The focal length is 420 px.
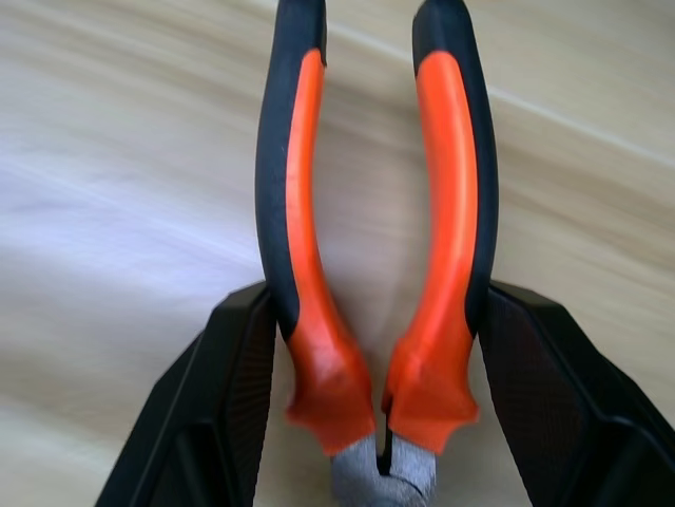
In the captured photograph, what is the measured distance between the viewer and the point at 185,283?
122 mm

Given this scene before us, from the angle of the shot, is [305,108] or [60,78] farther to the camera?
[60,78]

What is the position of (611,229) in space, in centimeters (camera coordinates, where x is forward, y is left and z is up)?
(14.6, -9.9, 0.8)

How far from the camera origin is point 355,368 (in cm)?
8.5

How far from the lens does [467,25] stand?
9.1 centimetres

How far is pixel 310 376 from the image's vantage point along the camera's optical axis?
84mm

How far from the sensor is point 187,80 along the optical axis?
5.48 inches

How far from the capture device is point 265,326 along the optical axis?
0.084 m

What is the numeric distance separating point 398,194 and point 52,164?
0.352 ft

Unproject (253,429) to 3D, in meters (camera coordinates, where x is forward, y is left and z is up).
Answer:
(0.072, 0.014, -0.031)

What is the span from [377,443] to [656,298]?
0.114m

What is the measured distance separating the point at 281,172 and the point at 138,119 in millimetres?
77

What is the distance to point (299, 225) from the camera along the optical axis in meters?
0.084

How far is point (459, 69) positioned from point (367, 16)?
74 mm

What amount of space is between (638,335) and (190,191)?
0.154 m

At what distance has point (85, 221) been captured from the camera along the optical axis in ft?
0.406

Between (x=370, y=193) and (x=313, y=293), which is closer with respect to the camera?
(x=313, y=293)

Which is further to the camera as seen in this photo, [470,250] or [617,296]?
[617,296]

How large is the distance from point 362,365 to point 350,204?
2.29 inches

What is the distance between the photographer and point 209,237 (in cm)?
12.6

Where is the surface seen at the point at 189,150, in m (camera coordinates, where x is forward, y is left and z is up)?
(0.132, 0.046, 0.032)
